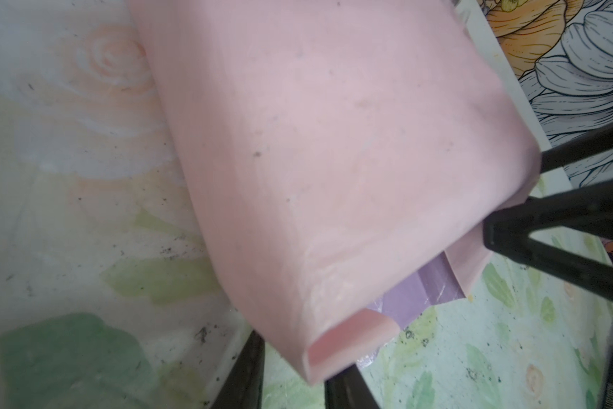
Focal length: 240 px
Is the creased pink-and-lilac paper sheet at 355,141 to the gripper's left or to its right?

right

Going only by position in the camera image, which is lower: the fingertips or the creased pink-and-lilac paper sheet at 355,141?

the fingertips

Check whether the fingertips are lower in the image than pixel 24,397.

no

